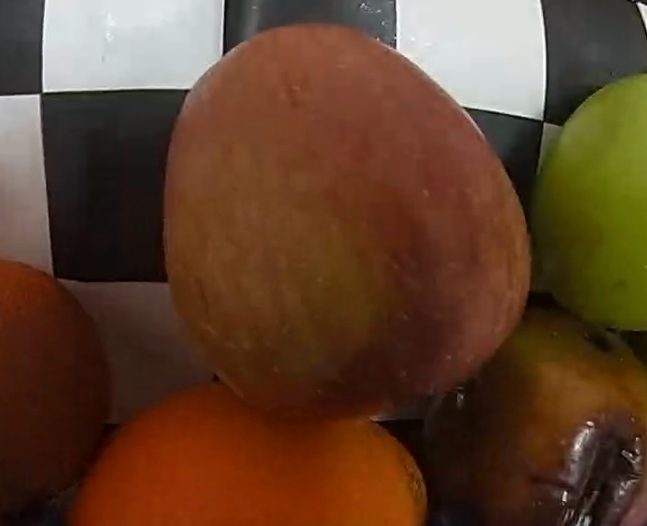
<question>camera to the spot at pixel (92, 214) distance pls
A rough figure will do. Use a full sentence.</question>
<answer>From the lens, the spot at pixel (92, 214) is about 4 inches away.</answer>
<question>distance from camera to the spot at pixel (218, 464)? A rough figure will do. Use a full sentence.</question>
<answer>Relative to the camera, the spot at pixel (218, 464) sits at a depth of 3 inches.</answer>
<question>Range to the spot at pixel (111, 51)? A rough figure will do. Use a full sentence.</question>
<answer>The spot at pixel (111, 51) is at a depth of 4 inches.</answer>
